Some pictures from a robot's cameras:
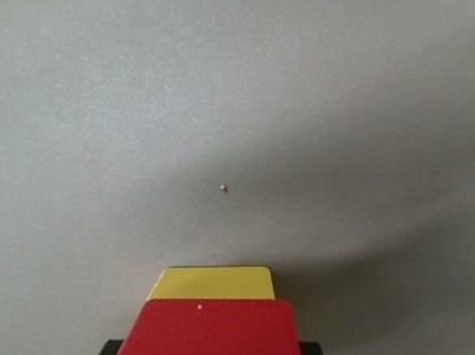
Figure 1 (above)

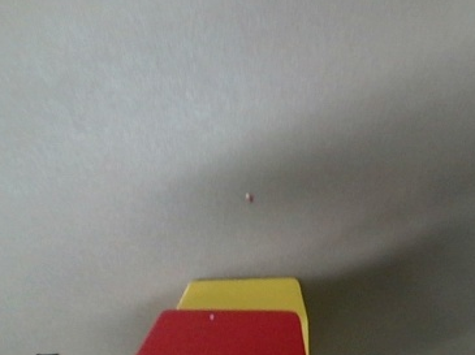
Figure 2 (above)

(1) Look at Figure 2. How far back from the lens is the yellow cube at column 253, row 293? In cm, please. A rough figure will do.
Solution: 22 centimeters
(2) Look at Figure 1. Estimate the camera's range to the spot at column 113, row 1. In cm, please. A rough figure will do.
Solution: 23 centimeters
